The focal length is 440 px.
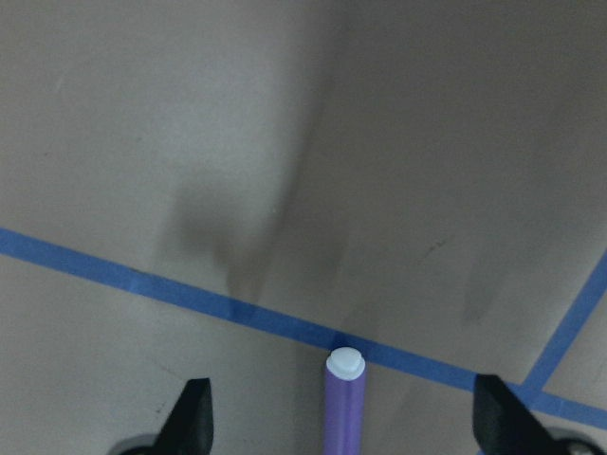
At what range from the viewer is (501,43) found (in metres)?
0.14

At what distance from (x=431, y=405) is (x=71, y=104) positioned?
0.18 metres

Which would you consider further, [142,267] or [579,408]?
[579,408]

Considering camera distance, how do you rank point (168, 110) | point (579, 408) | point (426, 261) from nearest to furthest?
1. point (168, 110)
2. point (426, 261)
3. point (579, 408)

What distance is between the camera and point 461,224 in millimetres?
163

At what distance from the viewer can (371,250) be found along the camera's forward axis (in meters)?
0.16

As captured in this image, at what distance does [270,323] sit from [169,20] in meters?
0.11

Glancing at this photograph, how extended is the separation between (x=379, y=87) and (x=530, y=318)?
0.11 meters

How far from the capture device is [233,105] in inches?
5.64

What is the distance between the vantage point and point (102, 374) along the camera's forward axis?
17.6 centimetres

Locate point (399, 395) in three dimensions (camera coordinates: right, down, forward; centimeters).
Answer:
(4.0, 7.2, 18.9)

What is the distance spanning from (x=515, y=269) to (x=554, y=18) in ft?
0.29

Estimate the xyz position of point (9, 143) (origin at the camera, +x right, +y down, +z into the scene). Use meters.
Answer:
(-0.097, -0.028, 0.143)

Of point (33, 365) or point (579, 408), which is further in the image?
point (579, 408)

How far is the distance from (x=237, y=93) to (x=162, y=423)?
0.14 metres

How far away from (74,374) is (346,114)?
0.480 ft

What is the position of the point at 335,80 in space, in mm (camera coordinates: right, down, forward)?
(9, -48, 142)

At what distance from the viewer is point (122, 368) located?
0.576ft

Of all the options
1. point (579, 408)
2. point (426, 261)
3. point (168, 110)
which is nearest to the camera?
point (168, 110)

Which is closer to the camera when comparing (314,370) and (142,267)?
(142,267)

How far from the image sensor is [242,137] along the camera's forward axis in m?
0.15

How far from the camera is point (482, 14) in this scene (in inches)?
5.44

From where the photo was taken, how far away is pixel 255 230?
0.521 ft
